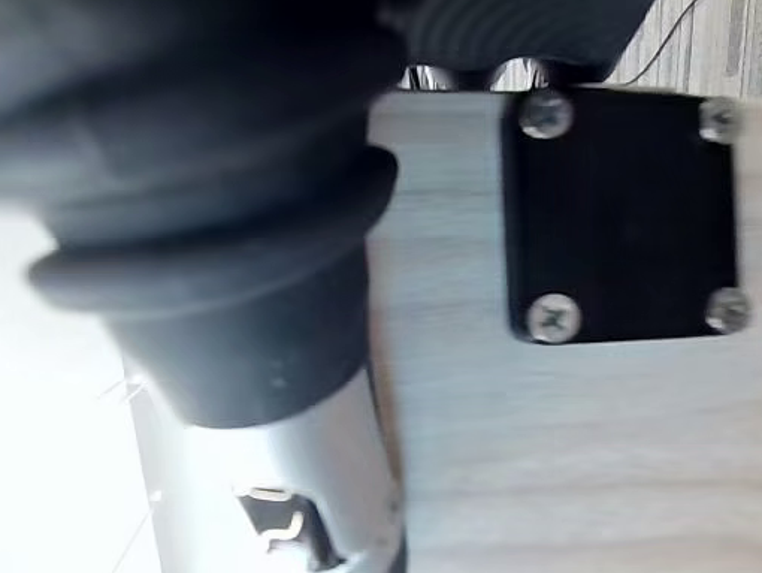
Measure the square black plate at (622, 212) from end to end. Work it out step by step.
True span ~ 4.3 cm
Opposite edges: (616, 89), (630, 340)
Span in pixels = sqrt((630 - 616)**2 + (340 - 89)**2) = 251 px
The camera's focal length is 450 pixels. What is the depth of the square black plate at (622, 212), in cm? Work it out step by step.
Distance = focal length * true span / span in pixels = 450 * 4.3 / 251 = 7.7 cm
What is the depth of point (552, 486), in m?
0.08
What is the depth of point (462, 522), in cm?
8.0
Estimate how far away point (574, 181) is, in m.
0.08
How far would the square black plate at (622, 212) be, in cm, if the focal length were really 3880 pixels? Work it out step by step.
Distance = focal length * true span / span in pixels = 3880 * 4.3 / 251 = 66.5 cm
